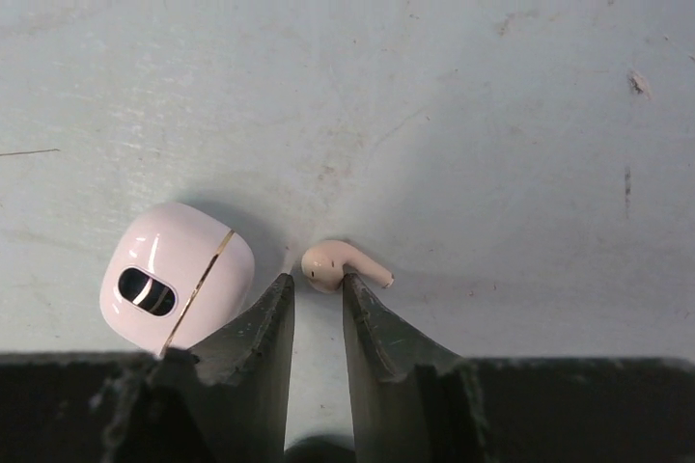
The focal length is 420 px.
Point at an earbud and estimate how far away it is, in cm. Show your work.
Location: (333, 255)
Endpoints: (302, 269), (376, 262)
Span in the image = √((376 - 302)² + (269 - 262)²) = 74 px
Physical span ≈ 2.6 cm
Distance = focal length × physical span / span in the image = 420 × 2.6 / 74 = 14.8 cm
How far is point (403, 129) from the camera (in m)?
0.13
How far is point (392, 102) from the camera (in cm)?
12.9
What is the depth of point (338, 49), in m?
0.12
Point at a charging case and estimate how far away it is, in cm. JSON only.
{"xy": [177, 284], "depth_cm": 12.7}
